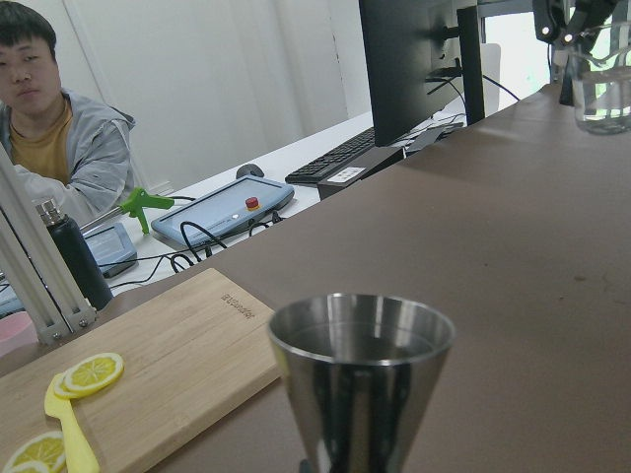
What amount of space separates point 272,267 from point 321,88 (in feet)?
6.510

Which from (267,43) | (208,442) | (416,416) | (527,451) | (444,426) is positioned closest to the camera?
(416,416)

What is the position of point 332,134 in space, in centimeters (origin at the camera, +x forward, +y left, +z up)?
(153.7, -5.6, 35.1)

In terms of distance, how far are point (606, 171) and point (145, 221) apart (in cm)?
94.3

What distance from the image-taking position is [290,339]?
124 millimetres

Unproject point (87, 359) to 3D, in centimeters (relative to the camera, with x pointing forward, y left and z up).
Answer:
(49.5, 24.8, -13.0)

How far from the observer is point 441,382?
1.312 feet

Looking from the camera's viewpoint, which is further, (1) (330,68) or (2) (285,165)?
(1) (330,68)

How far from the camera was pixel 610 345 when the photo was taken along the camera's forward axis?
39.6cm

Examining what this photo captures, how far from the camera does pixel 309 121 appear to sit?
8.686 ft

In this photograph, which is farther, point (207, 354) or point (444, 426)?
point (207, 354)

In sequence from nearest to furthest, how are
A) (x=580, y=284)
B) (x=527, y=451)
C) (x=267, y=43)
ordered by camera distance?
(x=527, y=451)
(x=580, y=284)
(x=267, y=43)

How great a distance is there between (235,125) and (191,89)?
32.7 centimetres

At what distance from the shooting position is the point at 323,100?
2.465 meters

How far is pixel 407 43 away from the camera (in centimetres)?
89.4

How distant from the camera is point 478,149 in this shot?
865 millimetres

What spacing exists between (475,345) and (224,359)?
0.245 meters

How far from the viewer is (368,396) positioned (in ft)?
0.321

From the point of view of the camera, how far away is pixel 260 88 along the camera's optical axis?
8.842ft

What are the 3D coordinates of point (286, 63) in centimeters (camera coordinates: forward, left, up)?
(249.4, 16.2, 95.6)

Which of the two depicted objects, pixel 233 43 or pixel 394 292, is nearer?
pixel 394 292

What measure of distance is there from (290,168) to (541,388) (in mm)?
1029

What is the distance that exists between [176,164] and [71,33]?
79.6 centimetres
